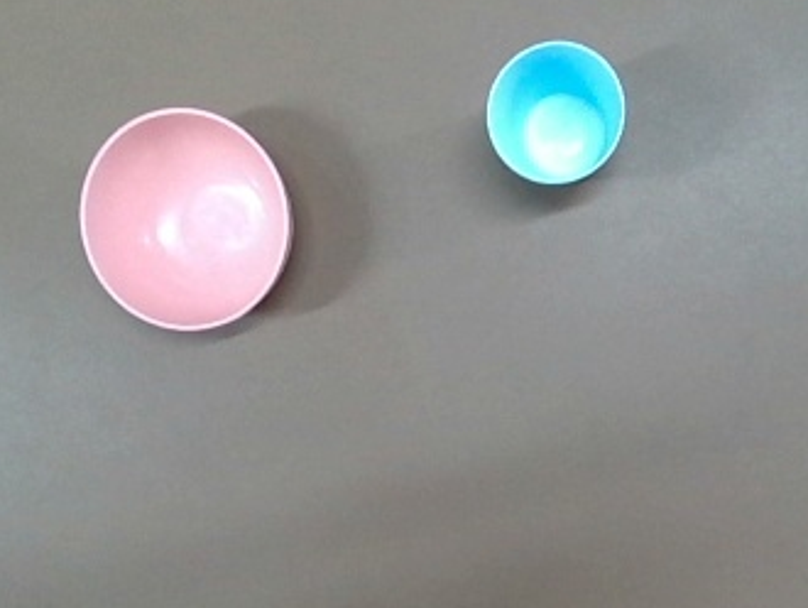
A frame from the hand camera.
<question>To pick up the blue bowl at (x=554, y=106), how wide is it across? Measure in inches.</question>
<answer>3.2 in</answer>
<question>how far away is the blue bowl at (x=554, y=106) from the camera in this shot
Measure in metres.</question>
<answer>0.595 m</answer>
